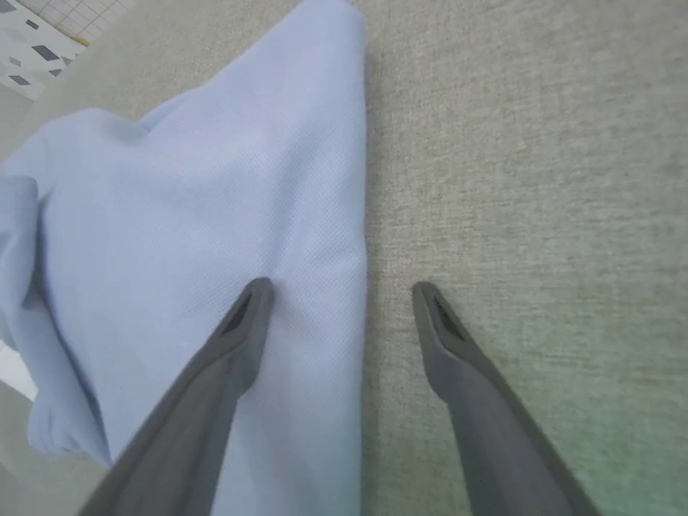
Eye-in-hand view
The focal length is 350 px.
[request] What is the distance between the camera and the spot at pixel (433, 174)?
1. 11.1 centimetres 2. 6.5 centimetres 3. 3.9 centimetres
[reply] 1. 11.1 centimetres
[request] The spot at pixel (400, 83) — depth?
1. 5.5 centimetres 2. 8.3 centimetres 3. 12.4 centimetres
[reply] 3. 12.4 centimetres
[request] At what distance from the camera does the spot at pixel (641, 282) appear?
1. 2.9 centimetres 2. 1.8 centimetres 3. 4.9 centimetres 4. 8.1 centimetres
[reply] 4. 8.1 centimetres
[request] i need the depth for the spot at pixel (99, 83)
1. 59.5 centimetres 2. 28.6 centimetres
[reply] 2. 28.6 centimetres
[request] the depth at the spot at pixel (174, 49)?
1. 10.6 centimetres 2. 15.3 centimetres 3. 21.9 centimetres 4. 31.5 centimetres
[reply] 3. 21.9 centimetres
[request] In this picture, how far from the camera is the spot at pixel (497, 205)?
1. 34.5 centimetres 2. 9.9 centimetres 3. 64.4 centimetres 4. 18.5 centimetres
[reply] 2. 9.9 centimetres
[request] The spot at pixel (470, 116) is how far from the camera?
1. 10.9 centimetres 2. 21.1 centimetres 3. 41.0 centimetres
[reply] 1. 10.9 centimetres
